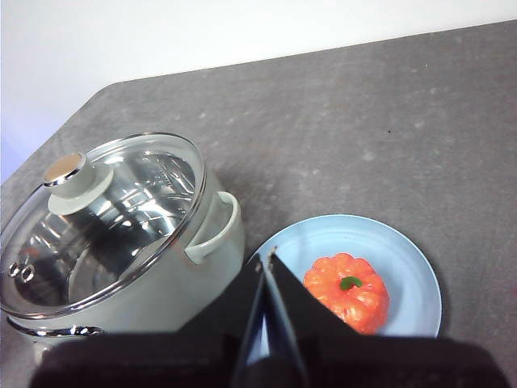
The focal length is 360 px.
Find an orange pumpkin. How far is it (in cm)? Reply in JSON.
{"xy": [343, 282], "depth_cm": 31.5}
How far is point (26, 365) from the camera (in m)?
0.437
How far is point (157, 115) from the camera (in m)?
0.796
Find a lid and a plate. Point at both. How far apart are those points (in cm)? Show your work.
Lid: at (110, 205), depth ≈ 44.6 cm
Plate: at (311, 238), depth ≈ 42.5 cm
Offset across the image ≈ 24.6 cm
Depth offset = 44.6 − 42.5 = 2.1 cm
Straight-line distance = √(offset across the image² + depth offset²) = √(24.6² + 2.1²) = 24.7 cm
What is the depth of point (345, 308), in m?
0.306
